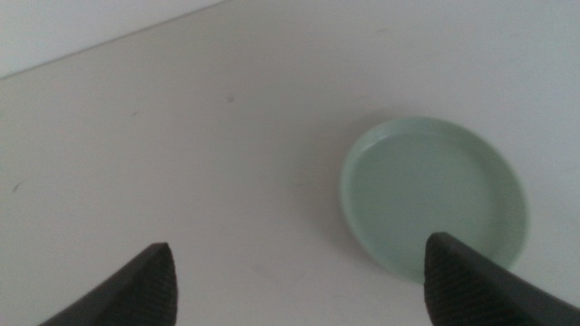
camera-to-pale mint green bowl @ (430, 182) distance	46 centimeters.
